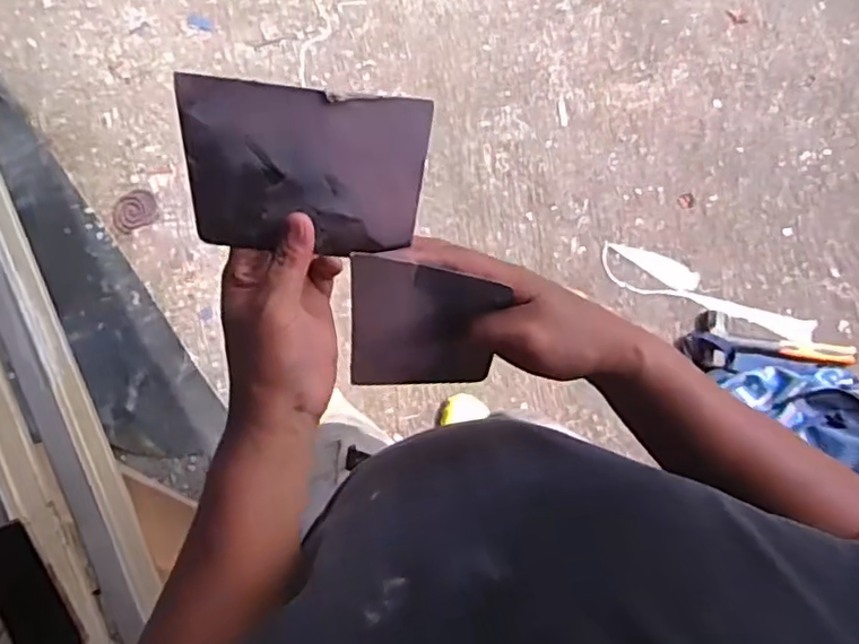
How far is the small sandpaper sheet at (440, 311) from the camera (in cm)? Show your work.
Edge pixels: (351, 303), (516, 303)
Physical size ≈ 10.9 cm
Size in pixels = 516 - 351 = 165 px
Focal length ≈ 690 px
Depth = focal length * physical size / size in pixels = 690 * 10.9 / 165 = 45.6 cm
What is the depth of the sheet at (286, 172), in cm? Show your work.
Edge pixels: (185, 157), (422, 183)
Physical size ≈ 13.9 cm
Size in pixels = sqrt((422 - 185)^2 + (183 - 157)^2) = 238 px
Depth = focal length * physical size / size in pixels = 690 * 13.9 / 238 = 40.3 cm
